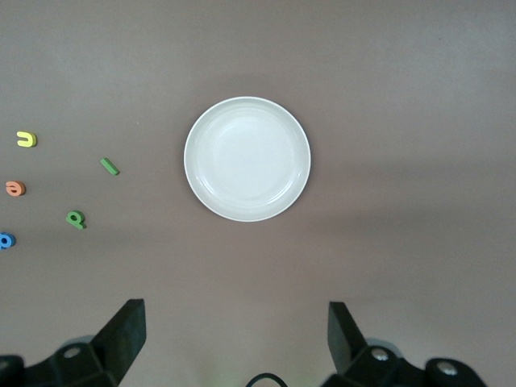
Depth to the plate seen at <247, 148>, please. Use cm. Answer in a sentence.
The z-distance from the camera to the plate seen at <247, 148> is 50.5 cm.
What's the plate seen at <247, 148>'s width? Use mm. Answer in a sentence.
Edge to edge, the plate seen at <247, 148> spans 199 mm.
